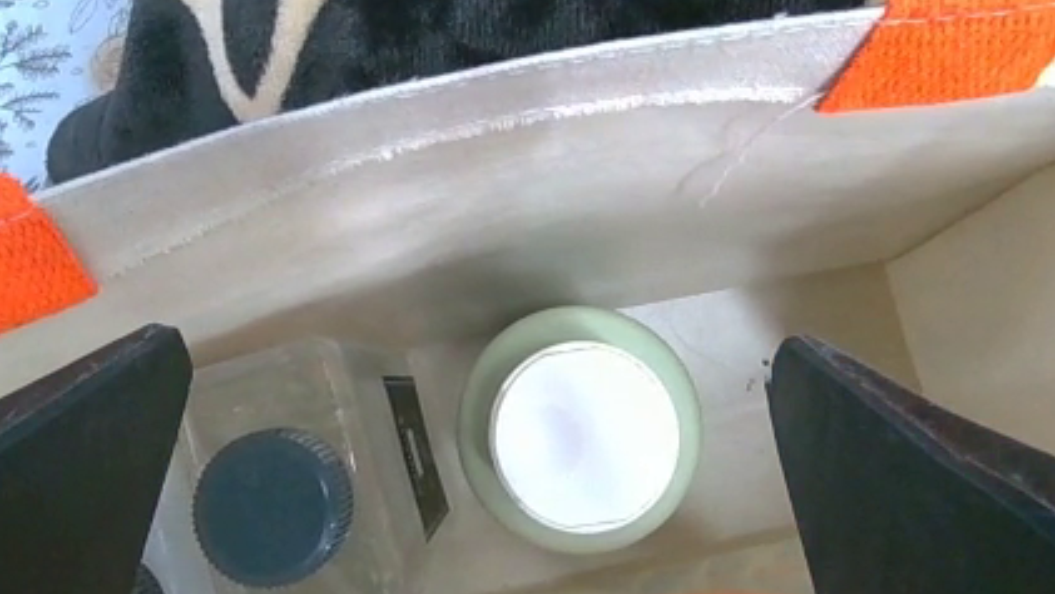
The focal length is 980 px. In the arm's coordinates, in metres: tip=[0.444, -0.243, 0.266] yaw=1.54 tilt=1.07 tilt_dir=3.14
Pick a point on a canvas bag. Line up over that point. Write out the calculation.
Canvas bag: pixel (1043, 254)
Going straight down, the gripper lands at: (489, 383)
Offset right in the picture ≈ 0.158 m
Offset up in the picture ≈ 0.037 m
Picture right, in the arm's axes = (cos(yaw), sin(yaw)) = (cos(1.54), sin(1.54)) = (0.031, 1.000)
Picture up, in the arm's axes = (-sin(yaw), cos(yaw)) = (-1.000, 0.031)
Move = offset right × picture right + offset up × picture up = 0.158 × (0.031, 1.000) + 0.037 × (-1.000, 0.031) = (-0.032, 0.159) m
Goal = tip + move = (0.444, -0.243) + (-0.032, 0.159) = (0.412, -0.084) m
Distance to move = √((-0.032)² + 0.159²) = 0.162 m
Lined up before moving (within 0.02 m)? 0.162 ≥ 0.02, so no
